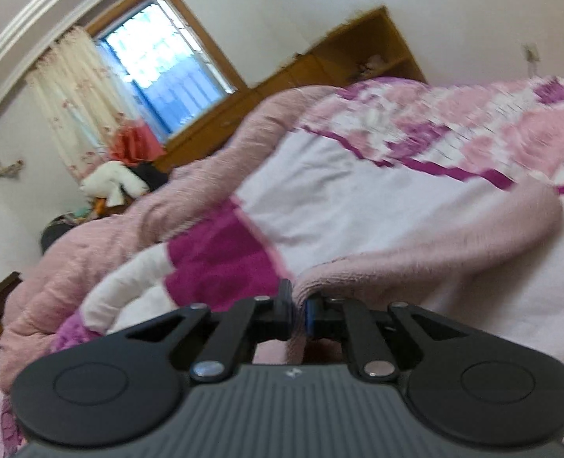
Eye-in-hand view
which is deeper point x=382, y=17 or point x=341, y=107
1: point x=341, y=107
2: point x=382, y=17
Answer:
2
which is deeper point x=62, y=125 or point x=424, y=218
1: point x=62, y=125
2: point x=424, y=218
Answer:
1
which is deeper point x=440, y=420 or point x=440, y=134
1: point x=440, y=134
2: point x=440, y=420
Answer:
1
